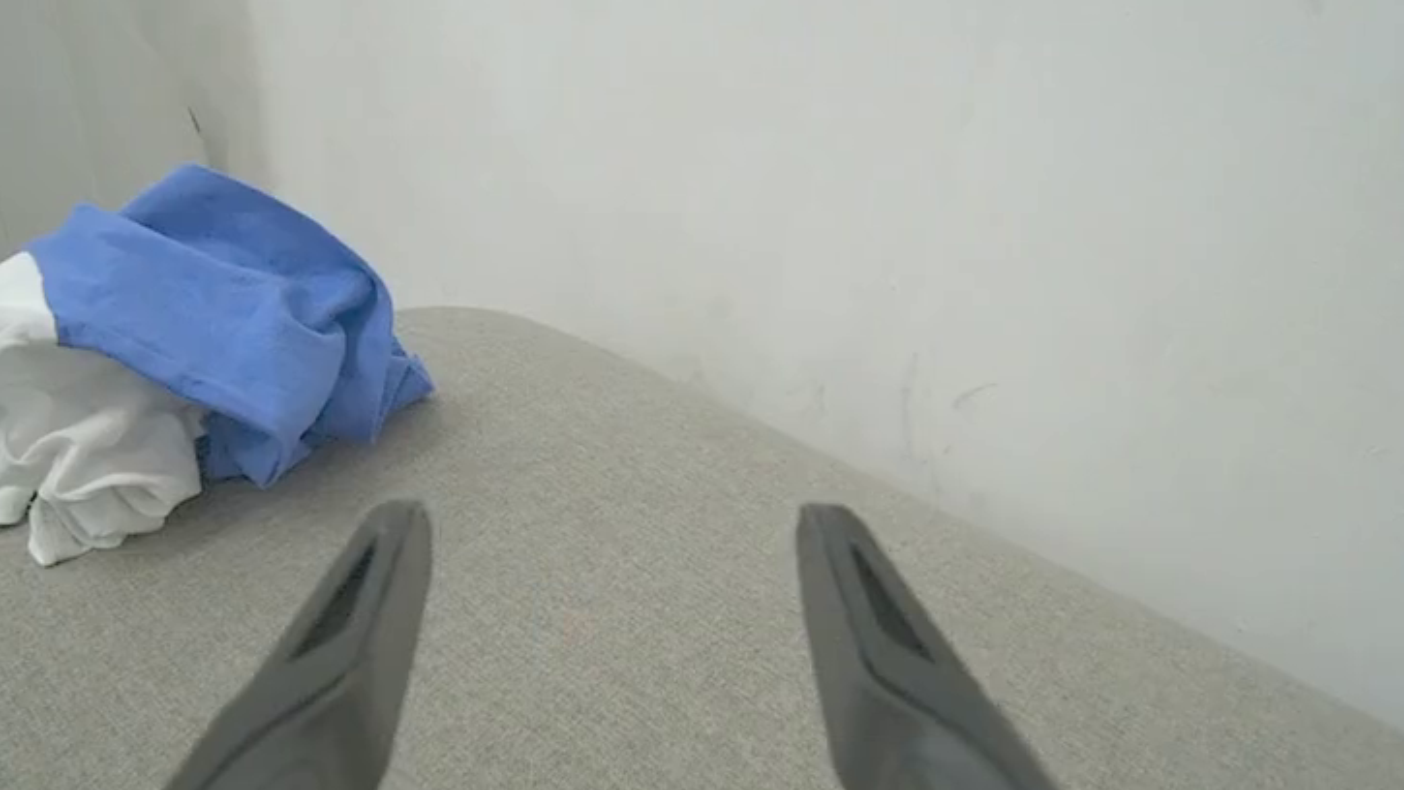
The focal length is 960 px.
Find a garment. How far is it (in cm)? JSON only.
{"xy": [173, 347], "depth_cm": 33.2}
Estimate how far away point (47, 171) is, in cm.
84.2
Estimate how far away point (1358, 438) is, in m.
0.418
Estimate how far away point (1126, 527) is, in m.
0.506
